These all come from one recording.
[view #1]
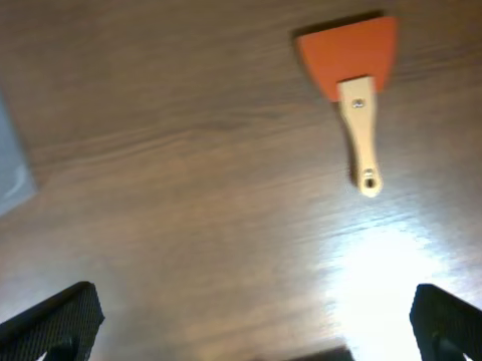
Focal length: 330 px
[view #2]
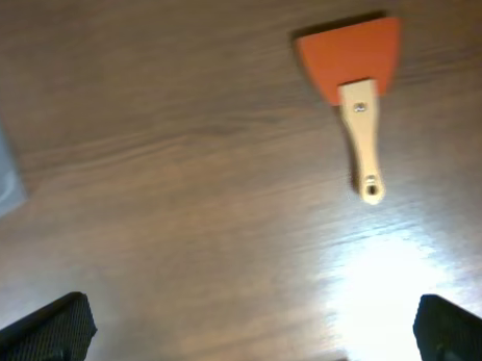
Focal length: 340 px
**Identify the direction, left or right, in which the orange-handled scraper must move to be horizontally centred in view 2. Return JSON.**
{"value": "left"}

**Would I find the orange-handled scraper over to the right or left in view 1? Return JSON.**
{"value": "right"}

